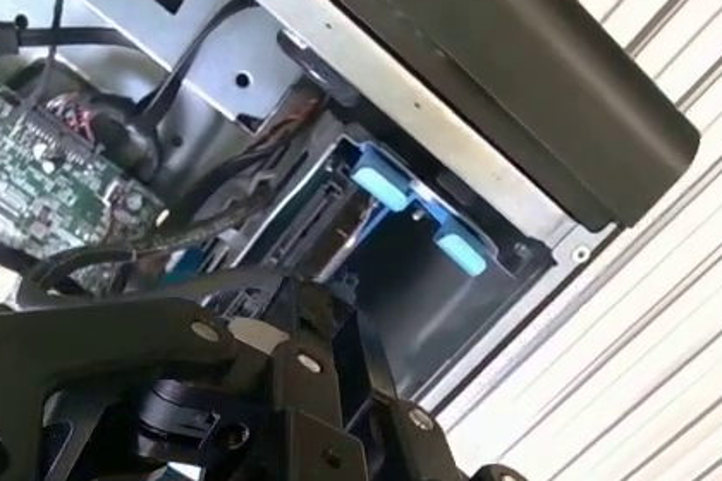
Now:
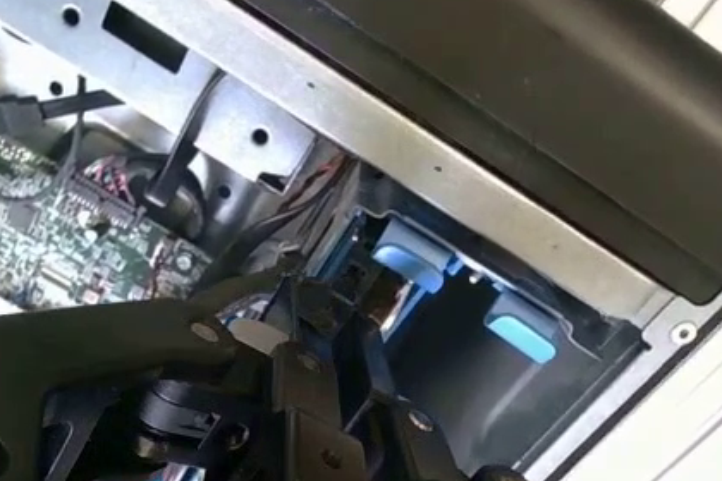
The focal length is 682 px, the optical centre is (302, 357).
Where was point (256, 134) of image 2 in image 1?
[239, 78]
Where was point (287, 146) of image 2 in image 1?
[267, 91]
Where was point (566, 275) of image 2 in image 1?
[502, 201]
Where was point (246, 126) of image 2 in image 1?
[230, 70]
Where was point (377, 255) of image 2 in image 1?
[355, 175]
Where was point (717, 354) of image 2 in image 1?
[583, 323]
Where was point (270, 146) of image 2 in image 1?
[251, 90]
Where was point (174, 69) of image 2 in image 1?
[172, 10]
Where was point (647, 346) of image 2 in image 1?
[554, 262]
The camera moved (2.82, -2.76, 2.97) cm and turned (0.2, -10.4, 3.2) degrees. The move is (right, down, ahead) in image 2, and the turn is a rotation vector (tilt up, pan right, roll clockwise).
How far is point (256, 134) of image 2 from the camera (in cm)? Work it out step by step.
In image 1: (239, 78)
Lens distortion: small
Without the rotation = (239, 78) rotated by (-0.2, 10.4, -3.2) degrees = (348, 82)
Parallax in x = 348 − 256 = 92 px
Pixels from centre = 348 − 302 = 46 px
Depth = (focal length × move right − pixels from centre × move ahead) / parallax = (682 × 2.82 − 46 × 2.97) / 92 = (1923.24 − 136.62) / 92 = 1786.62 / 92 = 19.4 cm
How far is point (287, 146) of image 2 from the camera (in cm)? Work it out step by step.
In image 1: (267, 91)
Lens distortion: small
Without the rotation = (267, 91) rotated by (-0.2, 10.4, -3.2) degrees = (376, 91)
Parallax in x = 376 − 287 = 89 px
Pixels from centre = 376 − 302 = 74 px
Depth = (focal length × move right − pixels from centre × move ahead) / parallax = (682 × 2.82 − 74 × 2.97) / 89 = (1923.24 − 219.78) / 89 = 1703.46 / 89 = 19.1 cm
